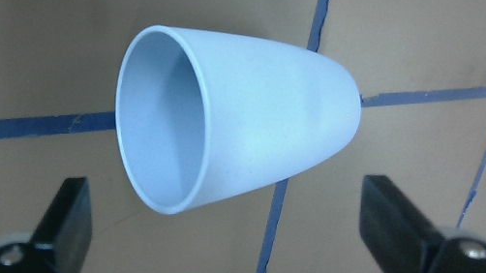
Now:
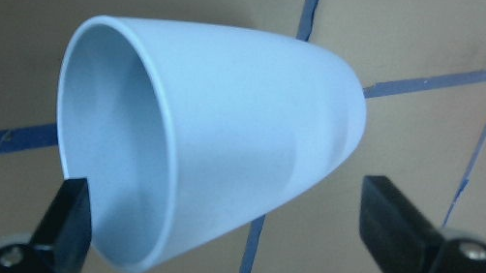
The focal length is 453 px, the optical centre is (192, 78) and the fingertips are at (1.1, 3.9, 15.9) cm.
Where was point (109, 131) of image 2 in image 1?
[156, 117]
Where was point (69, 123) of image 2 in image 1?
[125, 111]
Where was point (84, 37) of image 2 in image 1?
[142, 41]
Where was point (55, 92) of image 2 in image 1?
[115, 86]
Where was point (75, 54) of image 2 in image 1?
[134, 55]
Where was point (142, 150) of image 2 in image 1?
[181, 134]
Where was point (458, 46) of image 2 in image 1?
[456, 64]
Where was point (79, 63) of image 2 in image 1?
[136, 63]
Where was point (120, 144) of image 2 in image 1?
[163, 130]
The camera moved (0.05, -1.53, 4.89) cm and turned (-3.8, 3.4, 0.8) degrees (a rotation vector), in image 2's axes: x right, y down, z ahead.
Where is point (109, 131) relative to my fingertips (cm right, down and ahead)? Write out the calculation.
In image 1: (156, 117)
Lens distortion: small
Without the rotation = (156, 117) rotated by (3.8, -3.4, -0.8) degrees = (129, 88)
Shift in y = 88 − 131 = -43 px
Pixels from centre = 88 − 78 = 10 px
Depth = (focal length × move down − pixels from centre × move ahead) ÷ shift = (453 × (-1.53) − 10 × 4.89) ÷ (-43) = (-693.09 − 48.9) ÷ (-43) = -741.99 ÷ (-43) = 17.3 cm
Right of the camera = (x − centre x) × depth ÷ focal length = (109 − 192) × 17.3 ÷ 453 = -3.2 cm
Down from the camera = (y − centre y) × depth ÷ focal length = (131 − 78) × 17.3 ÷ 453 = 2.0 cm
From the fingertips = (right, down, depth) − fingertips = (-3.2, 2.0, 17.3) − (1.1, 3.9, 15.9) = (-4.3, -1.9, 1.4) cm
Is that point where the fingertips would close? no
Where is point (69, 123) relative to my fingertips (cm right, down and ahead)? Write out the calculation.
In image 1: (125, 111)
Lens distortion: small
Without the rotation = (125, 111) rotated by (3.8, -3.4, -0.8) degrees = (98, 82)
Shift in y = 82 − 123 = -41 px
Pixels from centre = 82 − 78 = 4 px
Depth = (focal length × move down − pixels from centre × move ahead) ÷ shift = (453 × (-1.53) − 4 × 4.89) ÷ (-41) = (-693.09 − 19.56) ÷ (-41) = -712.65 ÷ (-41) = 17.4 cm
Right of the camera = (x − centre x) × depth ÷ focal length = (69 − 192) × 17.4 ÷ 453 = -4.7 cm
Down from the camera = (y − centre y) × depth ÷ focal length = (123 − 78) × 17.4 ÷ 453 = 1.7 cm
From the fingertips = (right, down, depth) − fingertips = (-4.7, 1.7, 17.4) − (1.1, 3.9, 15.9) = (-5.8, -2.2, 1.5) cm
Is that point where the fingertips would close? no
